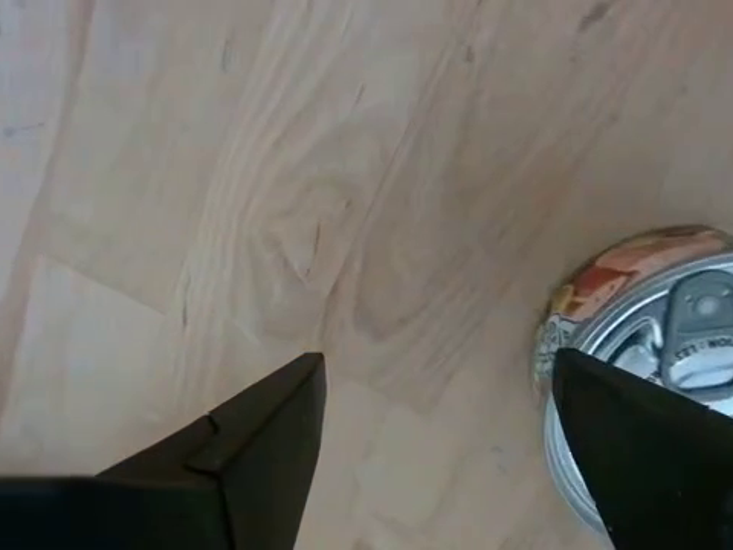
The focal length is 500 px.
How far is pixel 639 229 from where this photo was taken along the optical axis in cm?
13.2

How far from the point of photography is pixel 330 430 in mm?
170

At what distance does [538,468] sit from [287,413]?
0.12 meters

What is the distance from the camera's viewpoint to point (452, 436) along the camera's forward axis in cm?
16.3

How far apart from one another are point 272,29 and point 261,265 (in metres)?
0.07

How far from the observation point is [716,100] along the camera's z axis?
119 millimetres

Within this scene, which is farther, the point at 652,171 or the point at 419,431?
the point at 419,431

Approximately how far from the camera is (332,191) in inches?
5.65

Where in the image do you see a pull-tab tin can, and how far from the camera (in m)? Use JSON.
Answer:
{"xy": [701, 367], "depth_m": 0.111}

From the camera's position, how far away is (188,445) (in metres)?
0.07

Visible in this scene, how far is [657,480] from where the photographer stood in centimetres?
6.8

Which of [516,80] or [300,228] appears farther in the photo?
[300,228]

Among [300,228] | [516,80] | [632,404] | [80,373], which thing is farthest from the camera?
[80,373]

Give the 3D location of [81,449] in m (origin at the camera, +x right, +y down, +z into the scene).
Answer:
(-0.107, 0.066, 0.189)

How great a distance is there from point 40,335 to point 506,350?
0.16m

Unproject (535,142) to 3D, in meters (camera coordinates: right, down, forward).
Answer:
(0.045, -0.035, 0.130)

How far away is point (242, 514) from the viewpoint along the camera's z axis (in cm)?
6.5

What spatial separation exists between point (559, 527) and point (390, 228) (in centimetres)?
12.1
